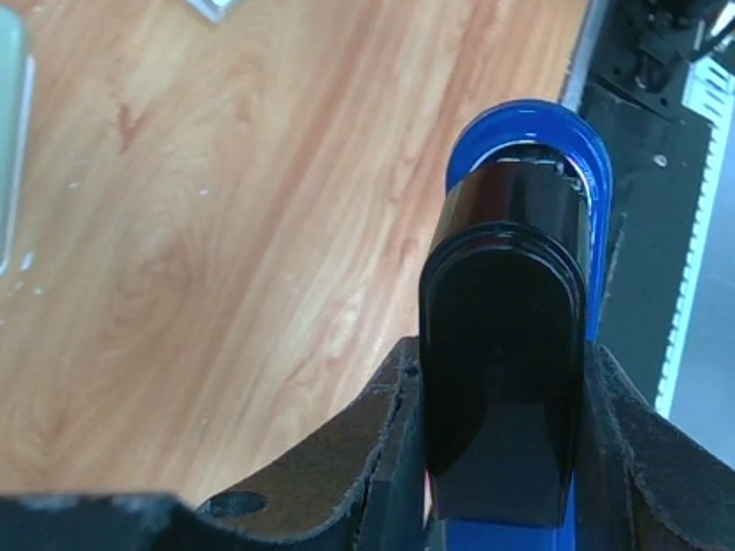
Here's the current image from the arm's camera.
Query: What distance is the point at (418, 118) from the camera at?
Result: about 16.7 inches
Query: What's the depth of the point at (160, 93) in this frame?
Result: about 15.0 inches
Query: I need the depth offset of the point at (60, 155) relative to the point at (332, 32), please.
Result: about -2.2 inches
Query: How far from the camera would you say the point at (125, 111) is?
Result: about 14.8 inches
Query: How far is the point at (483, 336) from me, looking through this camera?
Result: about 4.7 inches
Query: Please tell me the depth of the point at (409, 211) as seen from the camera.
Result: about 16.2 inches
